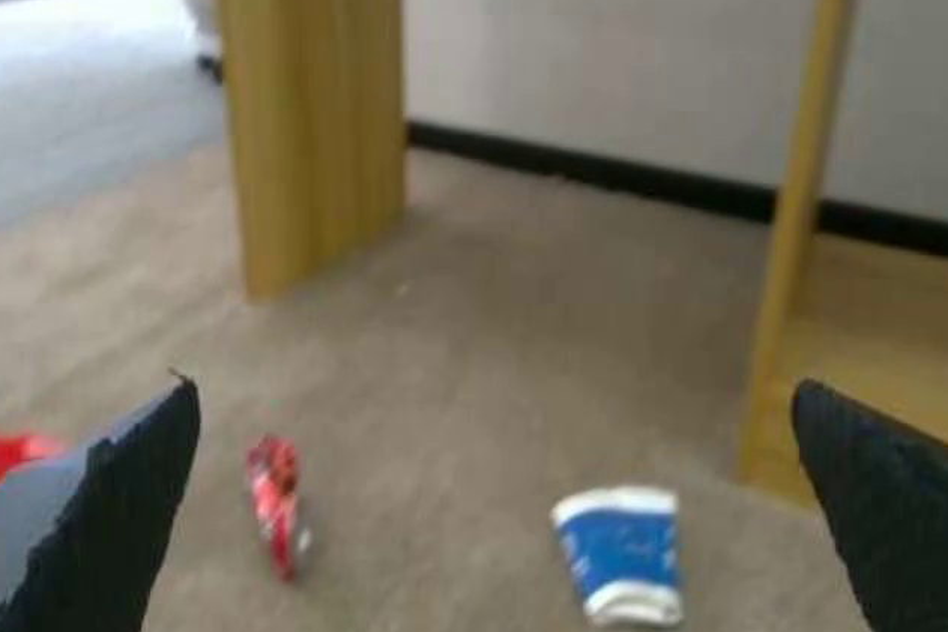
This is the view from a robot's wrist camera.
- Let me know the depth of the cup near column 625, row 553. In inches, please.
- It's about 24.2 inches away.
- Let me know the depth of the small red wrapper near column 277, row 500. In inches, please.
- It's about 25.9 inches away.
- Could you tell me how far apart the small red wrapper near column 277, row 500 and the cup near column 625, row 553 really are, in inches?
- About 12.3 inches apart.
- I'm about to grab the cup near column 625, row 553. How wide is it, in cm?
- Maybe 9.5 centimeters.
